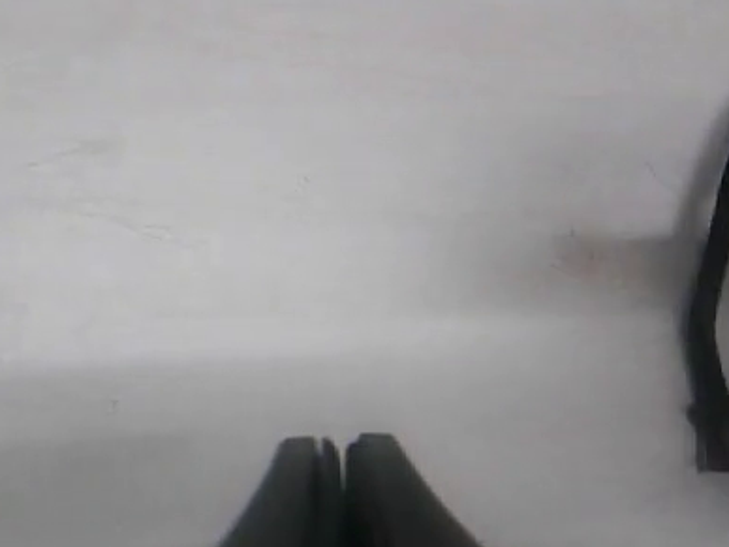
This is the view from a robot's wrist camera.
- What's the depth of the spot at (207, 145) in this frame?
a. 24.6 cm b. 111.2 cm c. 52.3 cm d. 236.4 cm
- a
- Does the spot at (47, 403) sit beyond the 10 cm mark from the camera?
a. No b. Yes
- b
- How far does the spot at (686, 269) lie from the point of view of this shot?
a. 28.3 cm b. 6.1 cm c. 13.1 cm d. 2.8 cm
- a
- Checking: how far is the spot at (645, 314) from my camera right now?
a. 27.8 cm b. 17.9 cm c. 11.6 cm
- a
